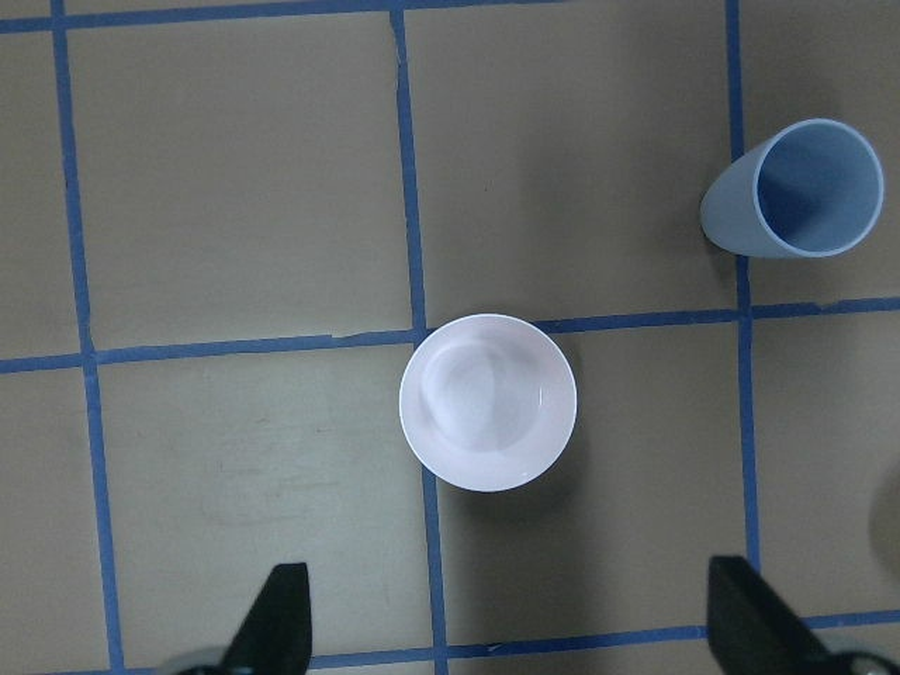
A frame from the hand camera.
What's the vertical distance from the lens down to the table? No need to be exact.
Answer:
The lens's height over the table is 480 millimeters.
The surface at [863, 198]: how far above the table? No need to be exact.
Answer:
Measured up from the table, the surface at [863, 198] is at 94 millimeters.
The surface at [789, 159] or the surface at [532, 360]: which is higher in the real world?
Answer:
The one that's higher is the surface at [789, 159].
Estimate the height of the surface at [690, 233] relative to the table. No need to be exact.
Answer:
Relative to the table, the height of the surface at [690, 233] is 0 millimeters.
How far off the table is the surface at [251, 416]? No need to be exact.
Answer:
Measured up from the table, the surface at [251, 416] is at 0 millimeters.
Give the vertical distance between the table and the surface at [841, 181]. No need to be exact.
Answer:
The surface at [841, 181] is 79 millimeters above the table.
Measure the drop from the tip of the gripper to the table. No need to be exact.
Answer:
To bring its tips level with the table, the hand must descend 323 millimeters.
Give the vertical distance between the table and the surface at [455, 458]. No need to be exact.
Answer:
Measured up from the table, the surface at [455, 458] is at 19 millimeters.
